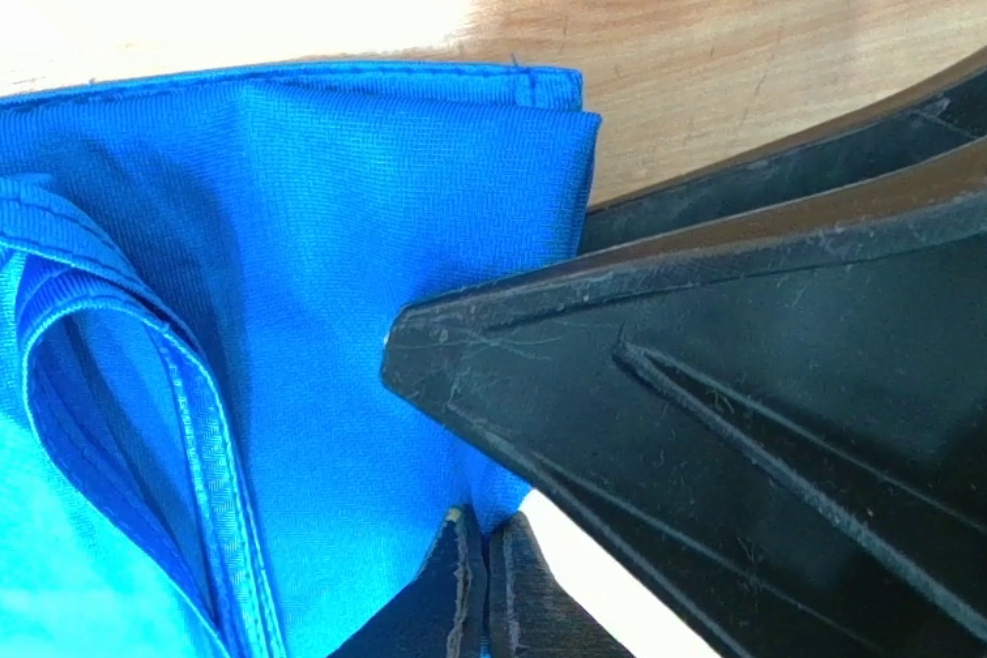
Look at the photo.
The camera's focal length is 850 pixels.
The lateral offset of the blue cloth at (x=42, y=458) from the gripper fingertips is 73 millimeters left.
